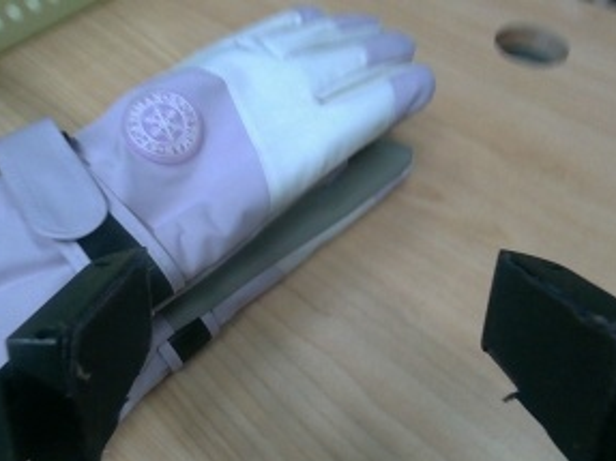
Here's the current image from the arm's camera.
Q: how wide the round snowflake badge is?
a) 0.027 m b) 0.016 m
A: a)
Q: So how far is the glove @ column 217, row 142 from the round snowflake badge @ column 164, row 125?
a) 0.042 m b) 0.021 m
A: b)
